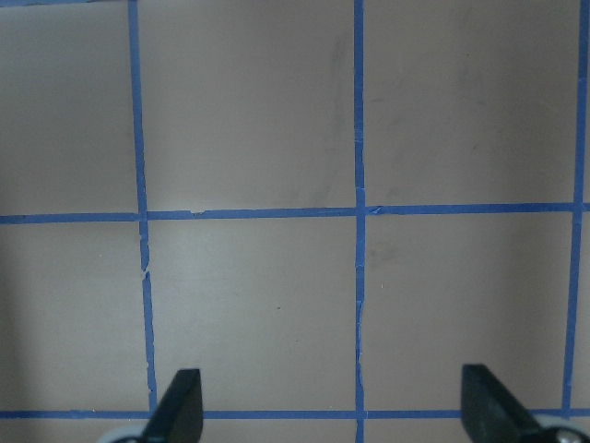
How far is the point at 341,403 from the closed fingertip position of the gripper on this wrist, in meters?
0.370

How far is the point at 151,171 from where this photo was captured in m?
0.476

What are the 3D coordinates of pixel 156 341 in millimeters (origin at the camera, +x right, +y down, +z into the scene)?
(-162, 137, 495)

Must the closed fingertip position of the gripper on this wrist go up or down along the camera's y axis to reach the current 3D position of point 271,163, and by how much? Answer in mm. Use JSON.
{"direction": "up", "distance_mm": 123}

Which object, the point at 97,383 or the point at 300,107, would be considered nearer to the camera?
the point at 300,107

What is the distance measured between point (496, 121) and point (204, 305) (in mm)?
380

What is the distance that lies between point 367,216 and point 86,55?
0.354m

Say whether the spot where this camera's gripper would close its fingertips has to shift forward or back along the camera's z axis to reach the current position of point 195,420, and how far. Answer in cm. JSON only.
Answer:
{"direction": "back", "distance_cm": 2.2}

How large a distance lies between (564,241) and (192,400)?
0.471 meters

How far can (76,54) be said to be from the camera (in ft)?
1.529

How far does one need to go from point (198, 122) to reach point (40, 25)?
202 mm

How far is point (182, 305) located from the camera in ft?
1.607

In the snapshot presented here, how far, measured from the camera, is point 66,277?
49.0cm

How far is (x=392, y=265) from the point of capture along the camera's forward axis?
1.569 feet

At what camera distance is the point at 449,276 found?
1.567 feet

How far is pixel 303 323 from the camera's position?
48.7cm

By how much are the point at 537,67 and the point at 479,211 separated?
0.163m

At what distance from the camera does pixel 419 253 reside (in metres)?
0.476

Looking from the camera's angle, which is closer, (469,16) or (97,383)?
(469,16)

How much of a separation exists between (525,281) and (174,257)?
15.46 inches

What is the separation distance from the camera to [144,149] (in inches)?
18.66

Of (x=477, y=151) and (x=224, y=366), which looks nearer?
(x=477, y=151)

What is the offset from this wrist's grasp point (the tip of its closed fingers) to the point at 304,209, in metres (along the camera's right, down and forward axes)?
(-0.003, -0.073, 0.314)

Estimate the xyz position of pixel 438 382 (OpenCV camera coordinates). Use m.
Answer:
(0.162, 0.182, 0.489)

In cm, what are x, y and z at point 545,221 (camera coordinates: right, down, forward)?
(27.3, -0.2, 46.8)
